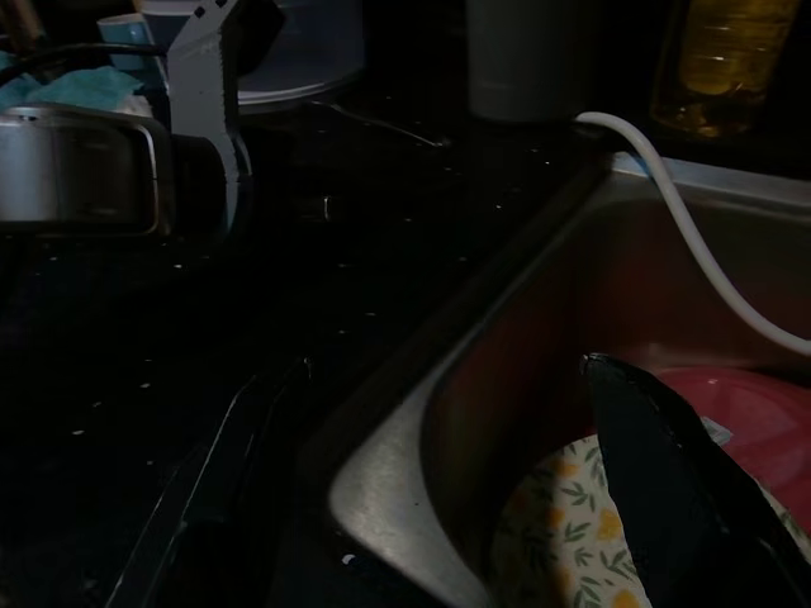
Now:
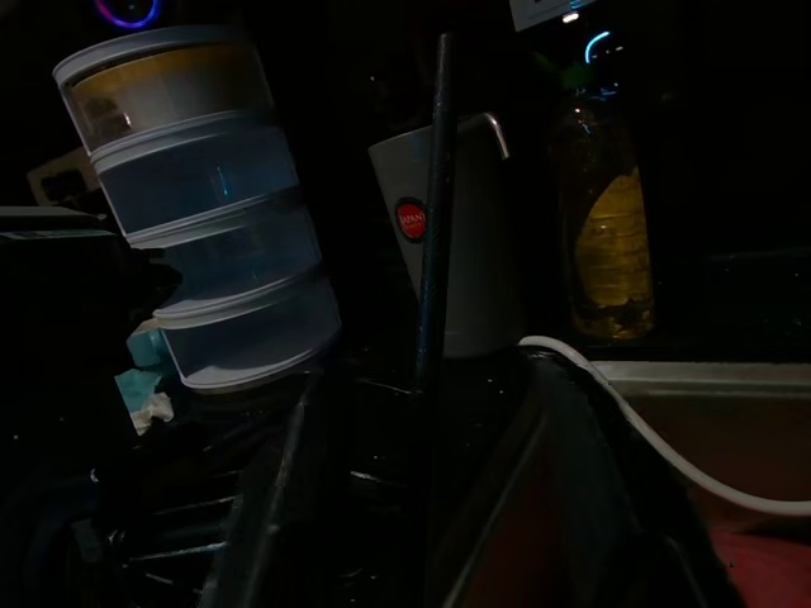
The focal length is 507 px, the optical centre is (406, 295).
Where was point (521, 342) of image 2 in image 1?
[579, 117]
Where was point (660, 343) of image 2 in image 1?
[751, 150]
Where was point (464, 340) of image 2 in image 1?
[514, 98]
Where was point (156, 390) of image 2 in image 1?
[135, 93]
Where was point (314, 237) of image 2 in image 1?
out of view
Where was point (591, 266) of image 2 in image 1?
[702, 33]
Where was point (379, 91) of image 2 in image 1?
out of view
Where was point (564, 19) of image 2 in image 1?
out of view
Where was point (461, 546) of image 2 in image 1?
[472, 308]
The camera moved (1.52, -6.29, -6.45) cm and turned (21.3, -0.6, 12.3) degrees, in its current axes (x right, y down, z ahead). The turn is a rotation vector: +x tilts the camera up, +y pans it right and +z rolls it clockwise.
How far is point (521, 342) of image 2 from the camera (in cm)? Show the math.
Same point in image 1: (579, 117)
Lens distortion: small
Without the rotation = (579, 117) rotated by (-21.3, 0.6, -12.3) degrees = (553, 280)
Parallax in y = 280 − 342 = -62 px
Pixels from centre = 280 − 295 = -15 px
Depth = (focal length × move down − pixels from centre × move ahead) ÷ parallax = (507 × (-6.29) − (-15) × (-6.45)) ÷ (-62) = (-3189.03 − 96.75) ÷ (-62) = -3285.78 ÷ (-62) = 53.0 cm
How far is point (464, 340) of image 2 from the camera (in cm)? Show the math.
Same point in image 1: (514, 98)
Lens distortion: small
Without the rotation = (514, 98) rotated by (-21.3, 0.6, -12.3) degrees = (489, 277)
Parallax in y = 277 − 340 = -63 px
Pixels from centre = 277 − 295 = -18 px
Depth = (focal length × move down − pixels from centre × move ahead) ÷ parallax = (507 × (-6.29) − (-18) × (-6.45)) ÷ (-63) = (-3189.03 − 116.1) ÷ (-63) = -3305.13 ÷ (-63) = 52.5 cm
